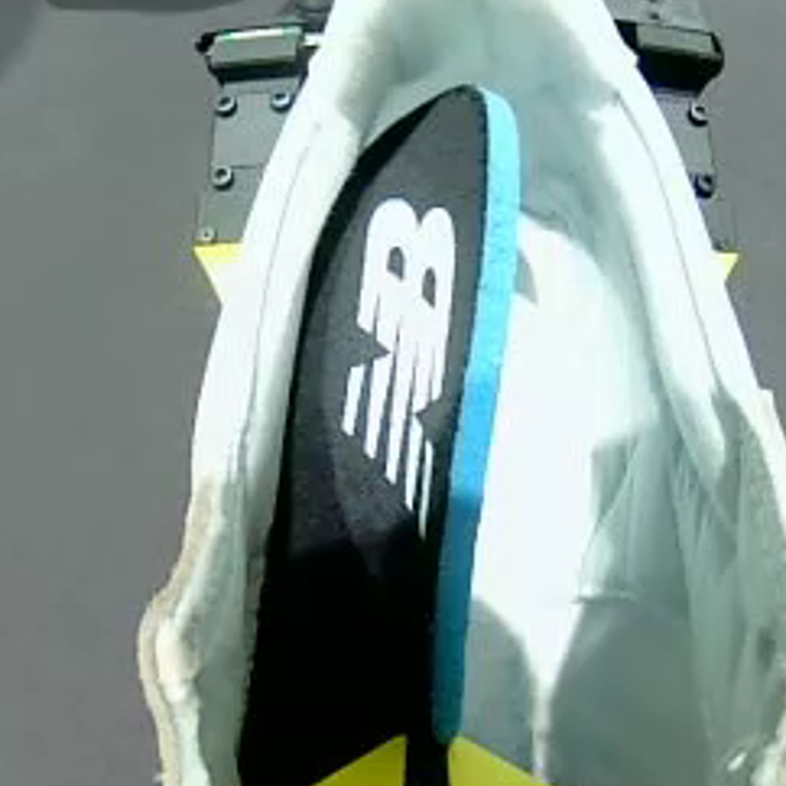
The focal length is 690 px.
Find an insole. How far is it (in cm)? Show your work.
Position in the image: (407, 293)
Opposite edges: (285, 438), (482, 463)
Apparent size = √((482 - 285)² + (463 - 438)²) = 199 px
Physical size ≈ 3.1 cm
Depth = focal length · physical size / apparent size = 690 · 3.1 / 199 = 10.7 cm
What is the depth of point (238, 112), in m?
0.144
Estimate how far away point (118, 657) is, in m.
0.169
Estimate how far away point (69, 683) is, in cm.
16.8
